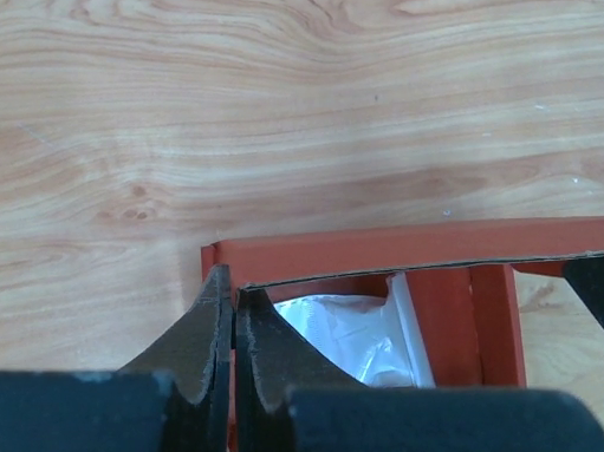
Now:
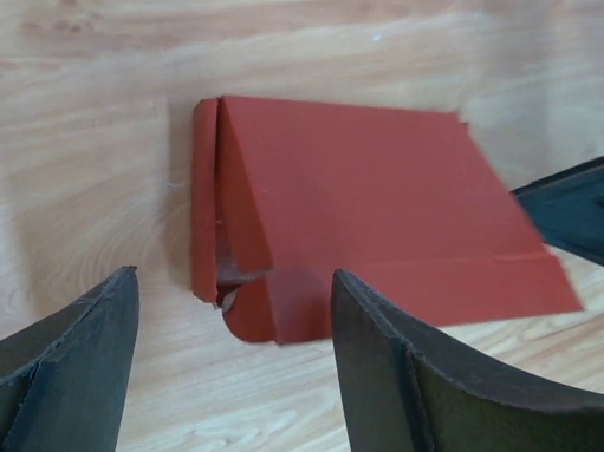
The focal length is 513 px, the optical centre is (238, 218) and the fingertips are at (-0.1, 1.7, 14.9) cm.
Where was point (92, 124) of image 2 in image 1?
[150, 300]
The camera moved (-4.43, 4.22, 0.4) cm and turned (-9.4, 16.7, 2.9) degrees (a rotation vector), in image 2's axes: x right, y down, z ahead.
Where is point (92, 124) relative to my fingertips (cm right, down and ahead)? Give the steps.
Match in image 1: (150, 300)
Lens distortion: small
Corrected for the turn = (150, 300) rotated by (9.4, -16.7, -2.9) degrees = (-12, 227)
Shift in x = -12 - 92 = -104 px
Pixels from centre = -12 - 238 = -250 px
Depth = (focal length * move right - pixels from centre * move ahead) / shift = (513 * (-4.43) - (-250) * 0.4) / (-104) = (-2272.59 - (-100)) / (-104) = -2172.59 / (-104) = 20.9 cm
Right of the camera = (x - centre x) * depth / focal length = (92 - 238) * 20.9 / 513 = -5.9 cm
Down from the camera = (y - centre y) * depth / focal length = (124 - 218) * 20.9 / 513 = -3.8 cm
From the fingertips = (right, down, depth) - fingertips = (-5.9, -3.8, 20.9) - (-0.1, 1.7, 14.9) = (-5.8, -5.5, 6.0) cm
Between the fingers? no
